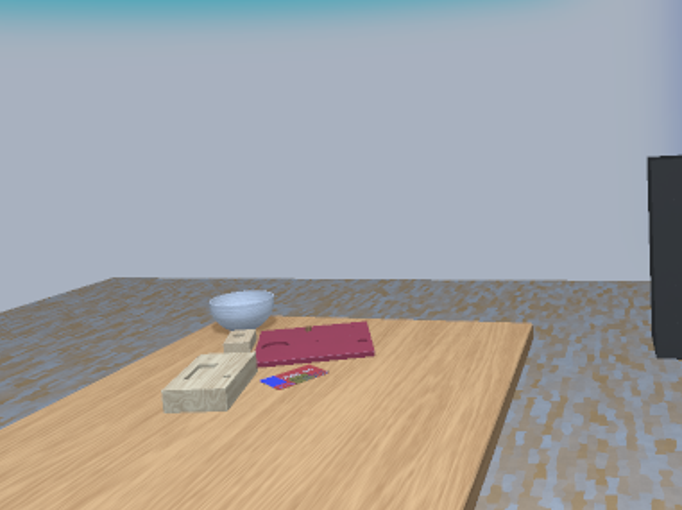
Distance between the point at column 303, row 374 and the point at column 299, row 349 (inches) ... 3.7 in
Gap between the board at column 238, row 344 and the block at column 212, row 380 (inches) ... 3.3 in
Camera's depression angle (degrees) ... 10°
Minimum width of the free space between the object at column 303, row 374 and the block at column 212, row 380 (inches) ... 0.6 in
